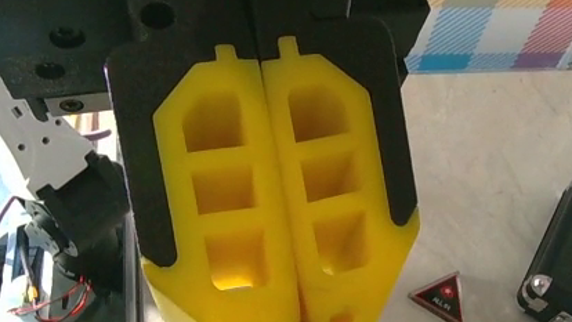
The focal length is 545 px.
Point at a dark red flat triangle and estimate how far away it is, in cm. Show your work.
Pixel: (439, 298)
Edges: (418, 305), (461, 300)
Size in the image = sqrt((461 - 418)^2 + (305 - 300)^2) = 43 px
Physical size ≈ 4.9 cm
Depth = focal length * physical size / size in the image = 545 * 4.9 / 43 = 62.1 cm
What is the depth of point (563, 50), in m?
0.923
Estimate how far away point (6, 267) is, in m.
0.554
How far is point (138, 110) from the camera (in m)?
0.091
